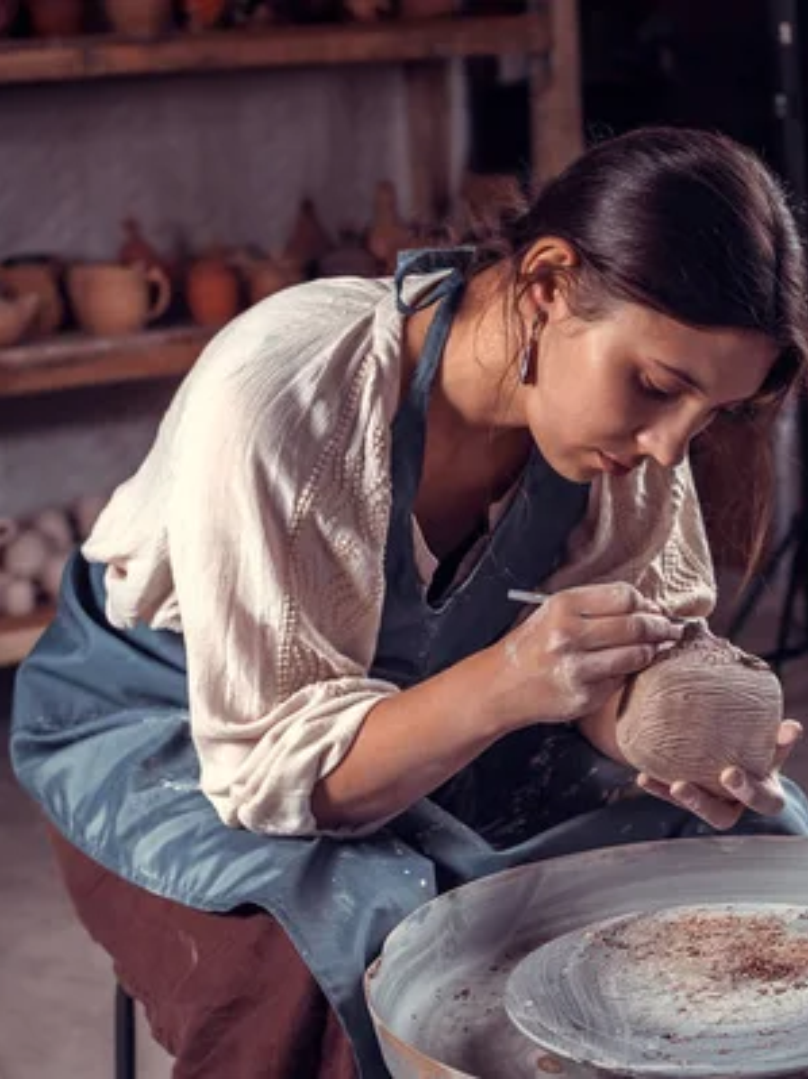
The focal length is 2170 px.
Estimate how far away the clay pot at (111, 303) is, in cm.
407.4
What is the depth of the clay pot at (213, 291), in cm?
418.4
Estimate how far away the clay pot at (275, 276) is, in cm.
421.1
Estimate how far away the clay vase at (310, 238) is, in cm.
445.3
